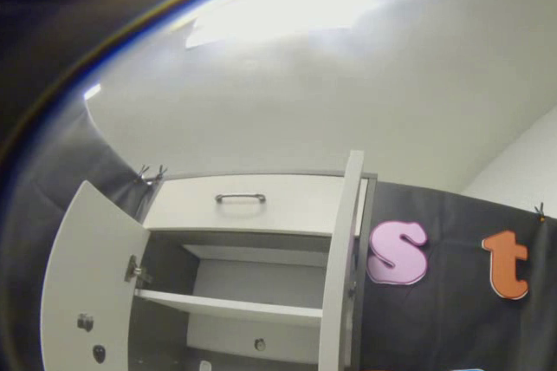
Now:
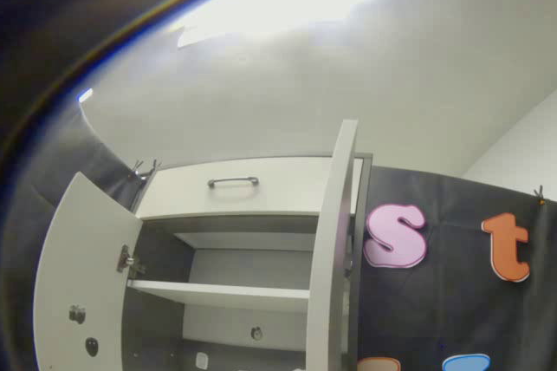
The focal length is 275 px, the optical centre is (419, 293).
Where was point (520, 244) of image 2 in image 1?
[519, 261]
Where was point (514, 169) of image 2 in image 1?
[514, 185]
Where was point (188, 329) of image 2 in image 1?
[192, 338]
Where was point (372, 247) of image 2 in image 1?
[375, 263]
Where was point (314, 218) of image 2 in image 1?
[322, 238]
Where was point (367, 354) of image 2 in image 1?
[368, 368]
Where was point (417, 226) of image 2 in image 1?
[419, 243]
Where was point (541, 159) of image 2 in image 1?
[541, 176]
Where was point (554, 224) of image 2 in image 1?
[554, 242]
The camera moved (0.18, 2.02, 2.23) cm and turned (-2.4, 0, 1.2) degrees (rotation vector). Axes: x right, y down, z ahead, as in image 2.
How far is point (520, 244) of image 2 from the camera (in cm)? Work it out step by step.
Match in image 1: (519, 261)
Lens distortion: too large to triangulate
Depth by eye ≈ 89.4 cm
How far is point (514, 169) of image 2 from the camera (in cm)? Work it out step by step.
Match in image 1: (514, 185)
Lens distortion: too large to triangulate
Depth by eye ≈ 154.0 cm
